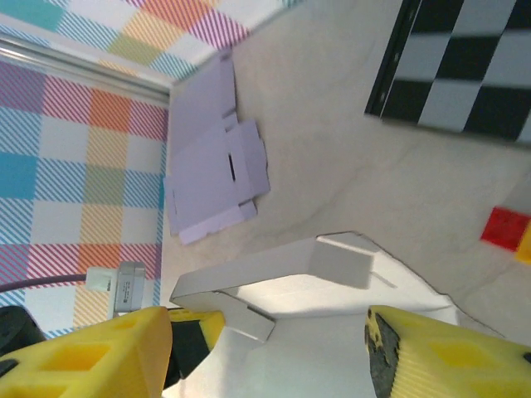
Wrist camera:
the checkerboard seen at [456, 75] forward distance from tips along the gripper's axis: 23 cm
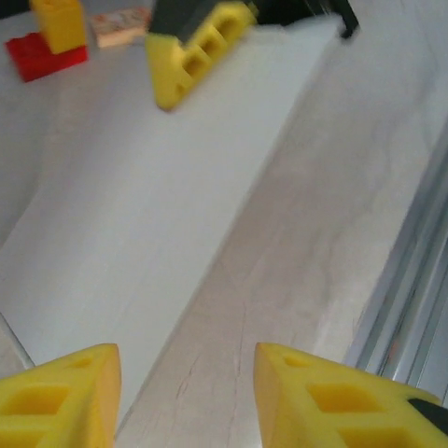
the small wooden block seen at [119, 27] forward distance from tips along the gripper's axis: 33 cm
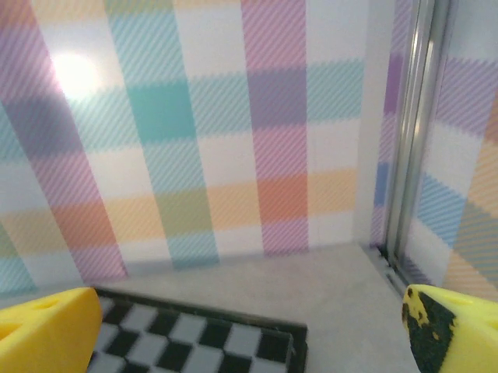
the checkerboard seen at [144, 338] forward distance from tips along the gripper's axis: 21 cm
